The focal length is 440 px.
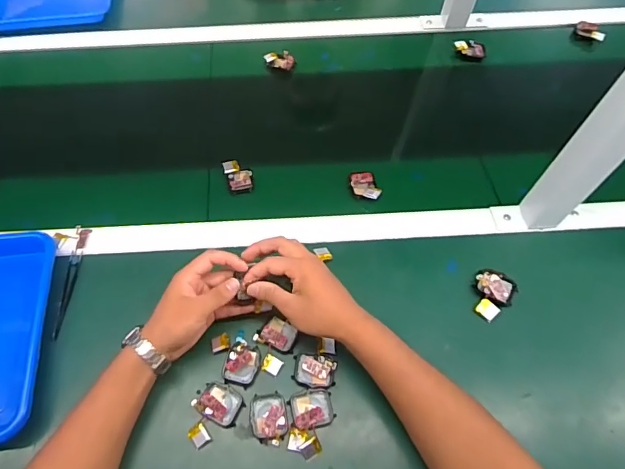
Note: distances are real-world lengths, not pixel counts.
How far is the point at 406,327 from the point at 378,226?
0.467 ft

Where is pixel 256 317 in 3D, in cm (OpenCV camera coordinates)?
(-6.8, 10.0, 52.9)

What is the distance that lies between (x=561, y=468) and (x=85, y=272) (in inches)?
22.40

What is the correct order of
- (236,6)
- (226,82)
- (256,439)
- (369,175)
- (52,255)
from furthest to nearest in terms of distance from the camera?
(236,6) → (226,82) → (369,175) → (52,255) → (256,439)

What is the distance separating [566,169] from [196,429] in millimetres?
507

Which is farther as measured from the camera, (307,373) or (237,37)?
(237,37)

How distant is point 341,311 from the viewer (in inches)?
17.94

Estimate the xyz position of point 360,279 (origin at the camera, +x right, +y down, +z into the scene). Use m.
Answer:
(0.061, 0.058, 0.584)

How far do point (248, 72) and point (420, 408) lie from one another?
59.1 centimetres

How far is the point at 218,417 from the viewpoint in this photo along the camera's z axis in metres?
0.464

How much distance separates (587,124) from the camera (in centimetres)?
50.2

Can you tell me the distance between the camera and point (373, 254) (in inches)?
23.53

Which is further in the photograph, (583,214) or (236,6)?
(236,6)

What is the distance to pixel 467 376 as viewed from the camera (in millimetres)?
523

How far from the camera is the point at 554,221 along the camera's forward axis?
1.968 feet

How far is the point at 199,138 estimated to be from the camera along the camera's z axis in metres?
0.786

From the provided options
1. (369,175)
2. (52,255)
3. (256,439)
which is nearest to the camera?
(256,439)

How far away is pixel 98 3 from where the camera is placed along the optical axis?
0.826m

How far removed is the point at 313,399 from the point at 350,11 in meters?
0.784

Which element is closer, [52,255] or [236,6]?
[52,255]

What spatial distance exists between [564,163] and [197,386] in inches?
19.30

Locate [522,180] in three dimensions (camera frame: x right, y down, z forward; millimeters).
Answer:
(282, -73, 632)

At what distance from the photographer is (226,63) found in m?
0.763
